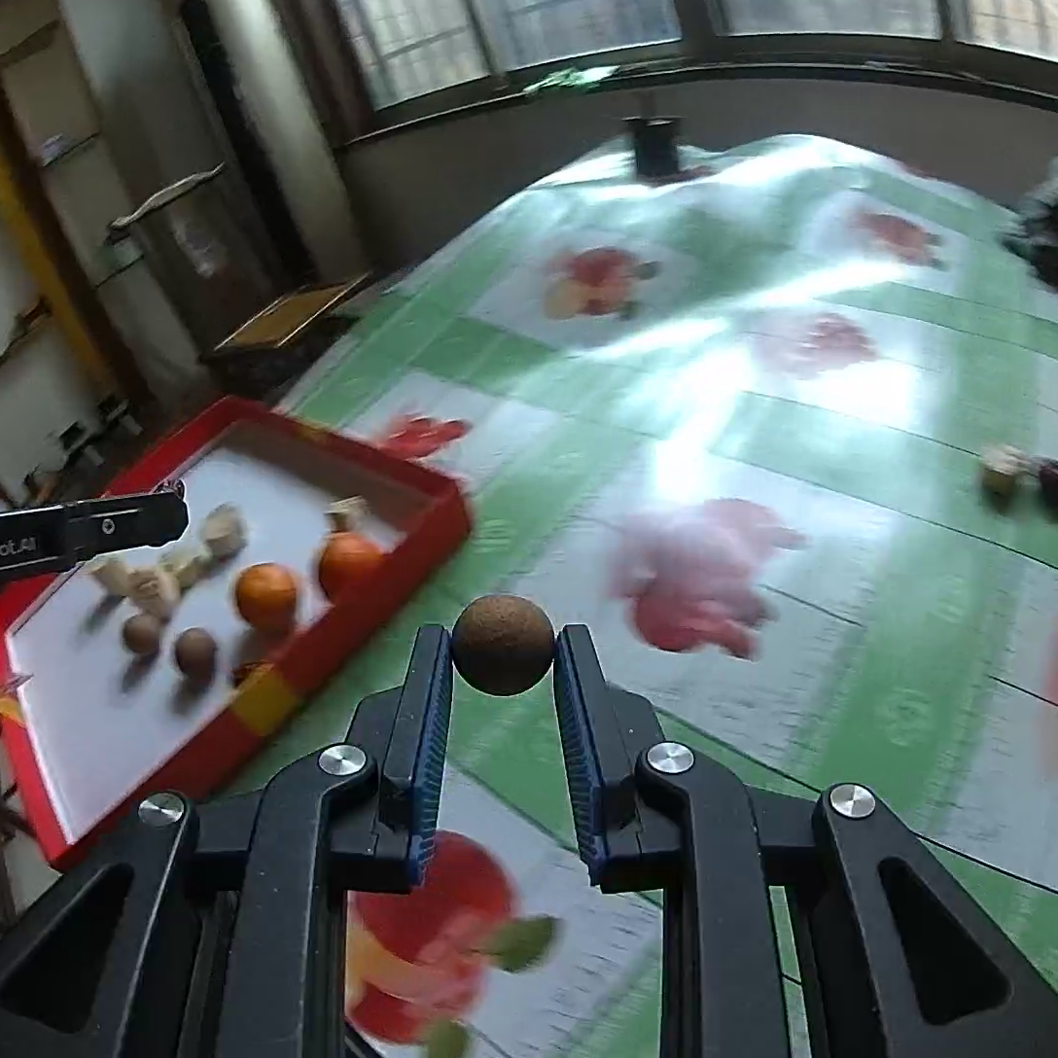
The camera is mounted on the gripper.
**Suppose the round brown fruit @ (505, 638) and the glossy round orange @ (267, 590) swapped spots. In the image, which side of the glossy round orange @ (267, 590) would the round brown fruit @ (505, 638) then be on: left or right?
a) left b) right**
a)

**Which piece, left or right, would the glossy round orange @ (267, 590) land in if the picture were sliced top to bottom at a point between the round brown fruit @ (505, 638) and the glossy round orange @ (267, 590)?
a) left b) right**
a)

